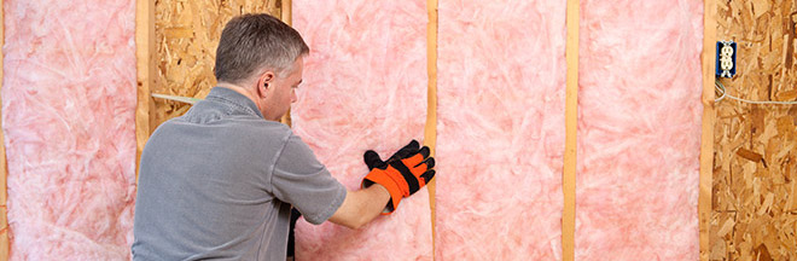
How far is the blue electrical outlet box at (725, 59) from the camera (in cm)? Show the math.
Endpoints: (727, 41), (725, 78)
Physical size ~ 17.0 cm
Size in pixels = sqrt((727 - 725)**2 + (78 - 41)**2) = 37 px
Focal length ~ 460 px
Depth = focal length * physical size / size in pixels = 460 * 17.0 / 37 = 211.4 cm
